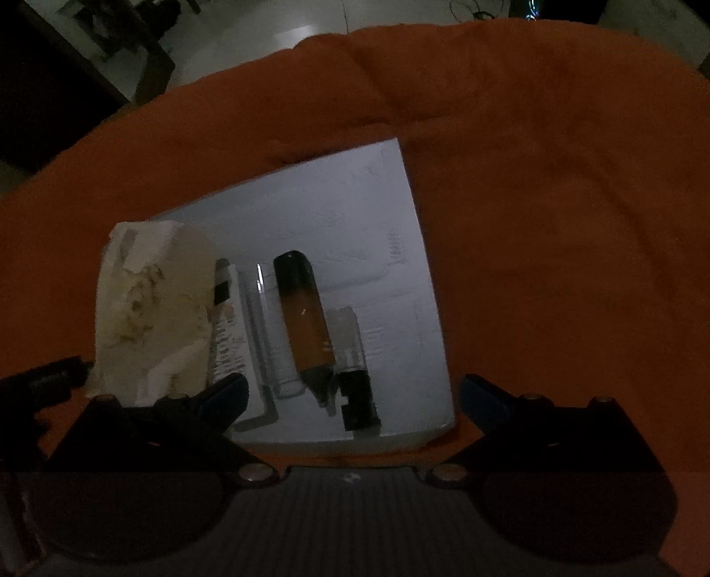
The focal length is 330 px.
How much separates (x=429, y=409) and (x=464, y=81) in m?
0.34

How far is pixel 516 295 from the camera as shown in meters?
0.26

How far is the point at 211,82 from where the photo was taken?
14.67 inches

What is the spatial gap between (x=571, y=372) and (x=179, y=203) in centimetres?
43.9

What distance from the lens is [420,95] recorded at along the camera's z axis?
306 millimetres

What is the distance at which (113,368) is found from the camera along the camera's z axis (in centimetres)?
17.6

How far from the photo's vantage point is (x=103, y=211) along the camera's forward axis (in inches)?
14.40

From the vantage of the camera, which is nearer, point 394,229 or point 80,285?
point 394,229

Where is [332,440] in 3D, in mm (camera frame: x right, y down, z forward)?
(-19, 104, 237)

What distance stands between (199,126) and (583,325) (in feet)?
1.60

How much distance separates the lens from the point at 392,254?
0.843 feet

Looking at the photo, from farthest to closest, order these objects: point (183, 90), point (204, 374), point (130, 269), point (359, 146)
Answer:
point (183, 90) → point (359, 146) → point (204, 374) → point (130, 269)

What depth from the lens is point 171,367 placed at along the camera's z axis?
0.669 ft

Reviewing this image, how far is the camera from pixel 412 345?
0.24m

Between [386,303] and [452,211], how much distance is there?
0.349 feet

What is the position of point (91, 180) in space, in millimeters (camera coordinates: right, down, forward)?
(-435, -200, 388)

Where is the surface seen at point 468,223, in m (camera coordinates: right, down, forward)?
(0.098, -0.068, 0.274)

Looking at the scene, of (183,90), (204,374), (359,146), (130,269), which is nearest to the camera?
(130,269)

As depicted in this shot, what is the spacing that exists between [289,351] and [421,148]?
0.23 meters

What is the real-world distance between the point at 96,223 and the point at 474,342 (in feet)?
1.66

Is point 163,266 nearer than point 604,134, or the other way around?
point 163,266

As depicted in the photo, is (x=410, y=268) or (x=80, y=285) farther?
(x=80, y=285)

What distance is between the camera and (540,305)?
0.25 m
